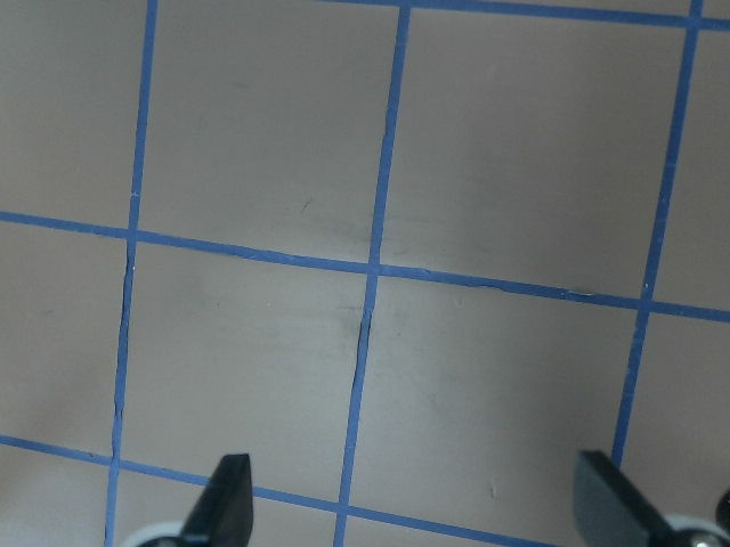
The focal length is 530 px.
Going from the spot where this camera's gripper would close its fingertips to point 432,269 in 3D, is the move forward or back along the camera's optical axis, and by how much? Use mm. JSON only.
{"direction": "forward", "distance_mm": 321}

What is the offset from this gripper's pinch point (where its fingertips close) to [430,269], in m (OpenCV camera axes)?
(0.043, -0.061, 0.321)

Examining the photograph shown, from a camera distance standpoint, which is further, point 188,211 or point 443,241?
point 188,211

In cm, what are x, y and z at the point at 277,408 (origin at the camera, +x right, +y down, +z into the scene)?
(-9.0, 13.3, 51.4)

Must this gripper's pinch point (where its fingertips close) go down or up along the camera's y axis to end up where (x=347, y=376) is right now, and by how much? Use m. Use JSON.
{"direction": "down", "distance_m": 0.041}

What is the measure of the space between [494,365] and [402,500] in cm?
15.9

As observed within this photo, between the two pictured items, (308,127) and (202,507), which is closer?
(202,507)

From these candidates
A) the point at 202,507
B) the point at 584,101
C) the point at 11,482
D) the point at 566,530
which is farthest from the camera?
the point at 11,482

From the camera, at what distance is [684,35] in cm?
43.6

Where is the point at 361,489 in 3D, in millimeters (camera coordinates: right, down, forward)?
(-9, 210, 509)

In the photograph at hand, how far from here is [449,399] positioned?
490mm

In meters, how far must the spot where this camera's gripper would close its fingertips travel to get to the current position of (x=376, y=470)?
0.369

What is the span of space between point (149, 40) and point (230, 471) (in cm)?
48.7

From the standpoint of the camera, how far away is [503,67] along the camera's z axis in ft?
1.501

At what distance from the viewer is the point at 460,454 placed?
49.3 cm

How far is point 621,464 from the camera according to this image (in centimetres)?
47.4

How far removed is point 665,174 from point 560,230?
9.7 cm

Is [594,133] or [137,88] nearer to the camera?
[594,133]

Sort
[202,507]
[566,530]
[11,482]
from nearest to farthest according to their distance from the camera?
[202,507] < [566,530] < [11,482]

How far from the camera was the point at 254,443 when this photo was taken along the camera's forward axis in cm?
52.0

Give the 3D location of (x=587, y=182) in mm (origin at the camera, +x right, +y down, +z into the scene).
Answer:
(189, -78, 456)

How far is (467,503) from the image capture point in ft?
1.629

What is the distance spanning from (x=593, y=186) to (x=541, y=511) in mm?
299

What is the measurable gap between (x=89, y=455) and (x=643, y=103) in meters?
0.629

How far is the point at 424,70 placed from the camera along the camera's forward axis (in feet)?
1.532

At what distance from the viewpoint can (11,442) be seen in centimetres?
55.9

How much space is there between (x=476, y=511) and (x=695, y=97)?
413 mm
